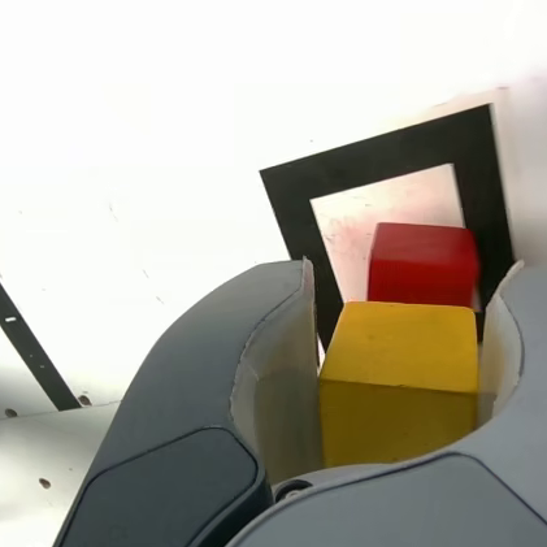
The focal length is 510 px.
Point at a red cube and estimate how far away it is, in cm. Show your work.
Pixel: (419, 263)
Edge pixels: (369, 261), (478, 268)
Span in pixels = √((478 − 369)² + (268 − 261)²) = 109 px
Physical span ≈ 3.9 cm
Distance = focal length × physical span ÷ span in pixels = 510 × 3.9 ÷ 109 = 18.2 cm
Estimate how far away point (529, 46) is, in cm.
17.8
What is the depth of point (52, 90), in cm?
22.2
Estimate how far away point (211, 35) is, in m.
0.198
